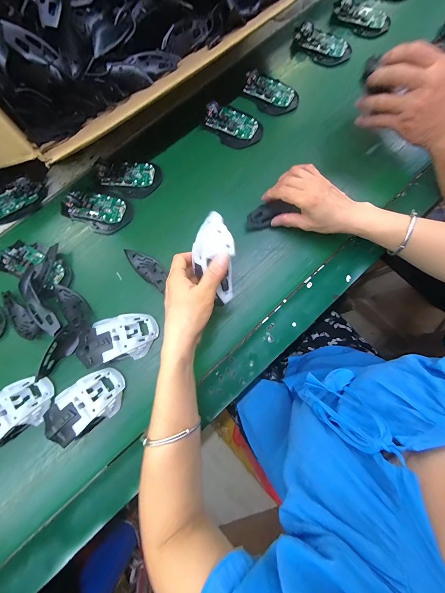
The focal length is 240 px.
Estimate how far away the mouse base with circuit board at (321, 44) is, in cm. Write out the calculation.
Opposite edges: (294, 31), (348, 59)
True span ~ 11.9 cm
Apparent span = sqrt((348 - 294)**2 + (59 - 31)**2) = 61 px
Depth = focal length * true span / apparent span = 240 * 11.9 / 61 = 46.8 cm
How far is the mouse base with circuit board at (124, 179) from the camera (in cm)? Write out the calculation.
Opposite edges: (95, 176), (162, 180)
True span ~ 11.4 cm
Apparent span = sqrt((162 - 95)**2 + (180 - 176)**2) = 67 px
Depth = focal length * true span / apparent span = 240 * 11.4 / 67 = 40.8 cm
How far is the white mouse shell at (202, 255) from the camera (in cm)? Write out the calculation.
Opposite edges: (220, 215), (217, 297)
True span ~ 10.1 cm
Apparent span = sqrt((220 - 217)**2 + (297 - 215)**2) = 82 px
Depth = focal length * true span / apparent span = 240 * 10.1 / 82 = 29.6 cm
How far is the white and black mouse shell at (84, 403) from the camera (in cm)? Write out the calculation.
Opposite edges: (44, 433), (125, 381)
True span ~ 13.3 cm
Apparent span = sqrt((125 - 44)**2 + (433 - 381)**2) = 96 px
Depth = focal length * true span / apparent span = 240 * 13.3 / 96 = 33.2 cm
